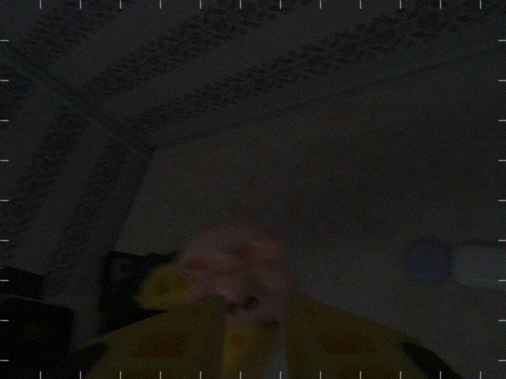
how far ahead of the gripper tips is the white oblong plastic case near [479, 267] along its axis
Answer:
18.4 centimeters.
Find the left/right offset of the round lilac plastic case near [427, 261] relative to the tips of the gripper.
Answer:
19.7 centimeters right.
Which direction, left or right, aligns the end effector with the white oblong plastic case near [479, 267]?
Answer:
Right.
